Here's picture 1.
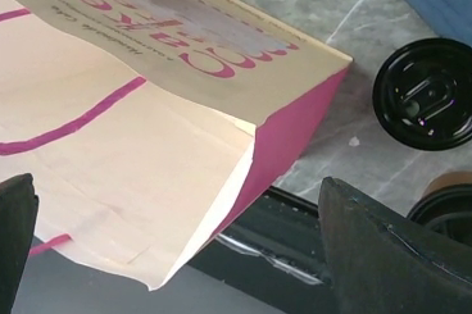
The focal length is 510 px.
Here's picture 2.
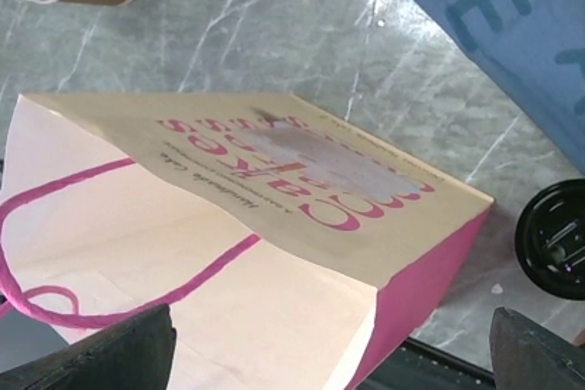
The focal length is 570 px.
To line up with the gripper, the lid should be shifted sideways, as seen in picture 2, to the left.
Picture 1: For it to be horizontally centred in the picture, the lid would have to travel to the left.
